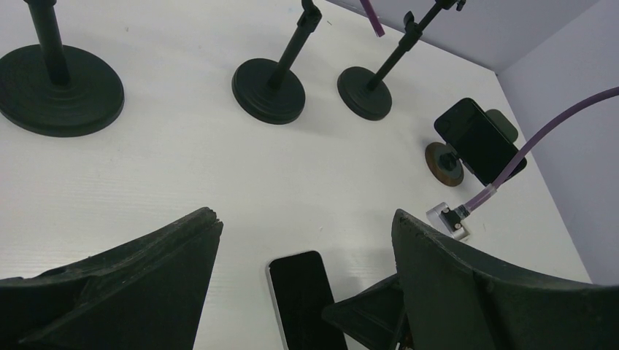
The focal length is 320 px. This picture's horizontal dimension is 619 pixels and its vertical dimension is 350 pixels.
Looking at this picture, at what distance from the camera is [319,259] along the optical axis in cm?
38.9

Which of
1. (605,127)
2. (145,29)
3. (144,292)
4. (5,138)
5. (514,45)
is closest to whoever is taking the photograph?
(144,292)

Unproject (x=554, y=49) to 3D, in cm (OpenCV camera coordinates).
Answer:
(63.1, -34.0, 82.1)

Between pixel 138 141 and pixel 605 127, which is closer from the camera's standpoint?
pixel 138 141

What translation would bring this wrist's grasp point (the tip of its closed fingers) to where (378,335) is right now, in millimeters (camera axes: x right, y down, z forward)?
(66, 132, 149)

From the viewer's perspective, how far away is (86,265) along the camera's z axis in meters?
0.079

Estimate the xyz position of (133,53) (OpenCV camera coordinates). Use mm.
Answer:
(-230, -160, 401)

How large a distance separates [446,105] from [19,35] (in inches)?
28.28

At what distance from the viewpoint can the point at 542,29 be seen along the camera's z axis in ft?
2.652

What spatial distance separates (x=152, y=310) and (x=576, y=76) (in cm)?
101.3

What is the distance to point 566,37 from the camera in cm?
80.0

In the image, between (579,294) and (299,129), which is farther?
(299,129)

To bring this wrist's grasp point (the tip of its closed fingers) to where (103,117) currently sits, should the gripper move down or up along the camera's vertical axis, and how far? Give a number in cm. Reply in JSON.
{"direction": "up", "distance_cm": 8.2}

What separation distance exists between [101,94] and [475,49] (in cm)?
88.3

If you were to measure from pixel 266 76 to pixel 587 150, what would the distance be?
76.3 centimetres

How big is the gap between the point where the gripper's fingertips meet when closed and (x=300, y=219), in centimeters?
26.2

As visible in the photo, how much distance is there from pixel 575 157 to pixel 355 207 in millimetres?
644

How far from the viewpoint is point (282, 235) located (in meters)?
0.387

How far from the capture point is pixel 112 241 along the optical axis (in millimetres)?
303

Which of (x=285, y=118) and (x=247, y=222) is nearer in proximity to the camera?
(x=247, y=222)

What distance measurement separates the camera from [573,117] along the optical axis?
75.7 centimetres

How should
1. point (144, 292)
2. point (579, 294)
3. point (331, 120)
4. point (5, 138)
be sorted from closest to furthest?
1. point (579, 294)
2. point (144, 292)
3. point (5, 138)
4. point (331, 120)

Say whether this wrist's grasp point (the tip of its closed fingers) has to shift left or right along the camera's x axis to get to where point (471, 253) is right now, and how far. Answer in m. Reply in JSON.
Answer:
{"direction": "right", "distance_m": 0.050}

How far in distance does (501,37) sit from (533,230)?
508 mm

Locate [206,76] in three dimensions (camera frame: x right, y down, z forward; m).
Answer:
(-0.149, -0.141, 0.438)

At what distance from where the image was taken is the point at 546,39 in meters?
0.839

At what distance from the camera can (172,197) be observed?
347 millimetres
